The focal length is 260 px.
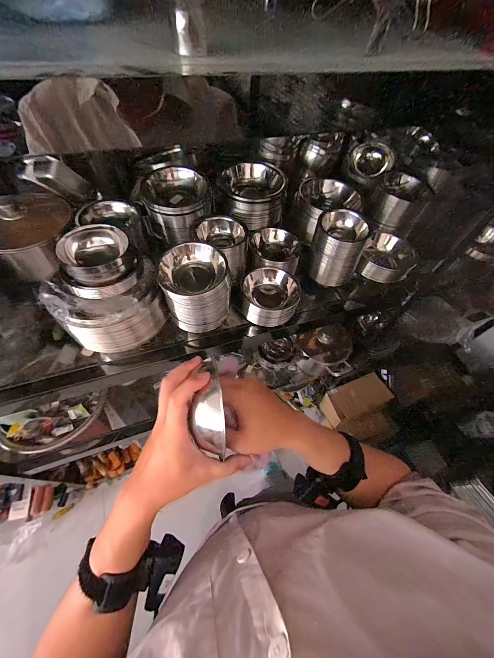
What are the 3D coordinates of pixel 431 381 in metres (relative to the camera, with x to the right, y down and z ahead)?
(0.852, 0.245, 1.206)

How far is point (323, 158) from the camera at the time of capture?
2.566 ft

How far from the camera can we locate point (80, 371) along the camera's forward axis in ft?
3.226

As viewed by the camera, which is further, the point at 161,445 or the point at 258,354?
the point at 258,354

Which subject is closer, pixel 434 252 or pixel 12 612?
pixel 434 252

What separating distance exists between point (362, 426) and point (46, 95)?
5.368 ft

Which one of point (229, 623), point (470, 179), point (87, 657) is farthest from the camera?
point (470, 179)

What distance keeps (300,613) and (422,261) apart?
3.747 feet

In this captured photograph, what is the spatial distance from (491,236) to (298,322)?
0.655 m

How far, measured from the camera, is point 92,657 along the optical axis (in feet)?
0.854

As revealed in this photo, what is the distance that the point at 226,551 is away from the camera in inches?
12.47

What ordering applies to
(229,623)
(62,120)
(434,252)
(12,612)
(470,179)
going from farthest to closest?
(12,612) > (434,252) > (470,179) > (62,120) > (229,623)

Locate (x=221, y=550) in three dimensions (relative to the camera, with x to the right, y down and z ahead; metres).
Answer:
(-0.032, 0.279, 0.329)

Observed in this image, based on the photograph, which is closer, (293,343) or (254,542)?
(254,542)

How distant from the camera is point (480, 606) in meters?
0.191

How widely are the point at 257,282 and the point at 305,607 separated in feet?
1.642

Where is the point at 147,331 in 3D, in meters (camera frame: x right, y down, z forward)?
(-0.220, 0.006, 0.577)

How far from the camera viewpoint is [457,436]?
1121 millimetres

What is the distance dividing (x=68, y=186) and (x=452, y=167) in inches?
44.45

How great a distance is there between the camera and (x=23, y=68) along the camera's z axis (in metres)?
0.314

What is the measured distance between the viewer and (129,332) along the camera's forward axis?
558 mm

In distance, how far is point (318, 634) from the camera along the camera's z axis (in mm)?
182

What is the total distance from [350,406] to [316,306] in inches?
27.58
